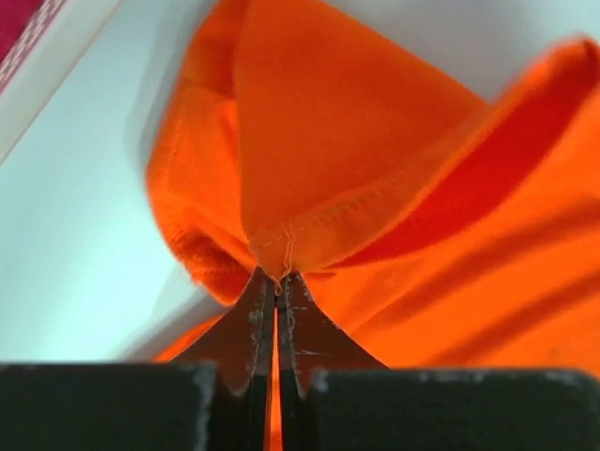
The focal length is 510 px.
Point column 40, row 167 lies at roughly 8.5 inches from the camera.
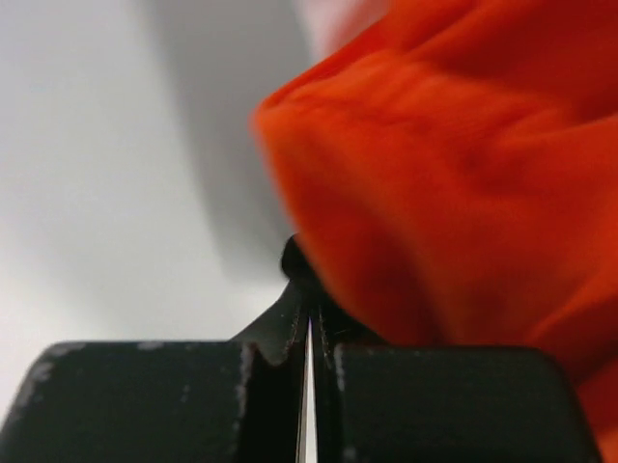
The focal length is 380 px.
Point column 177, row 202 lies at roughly 4.9 inches from the camera.
